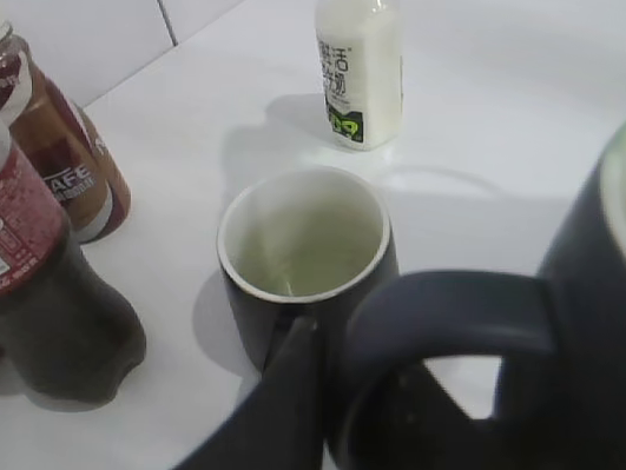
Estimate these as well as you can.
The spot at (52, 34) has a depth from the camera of 44.6 cm.
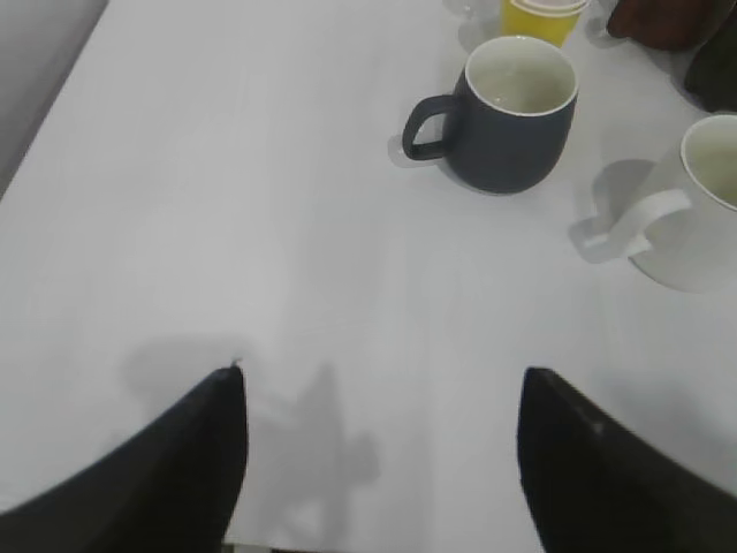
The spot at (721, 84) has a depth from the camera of 46.9 cm.
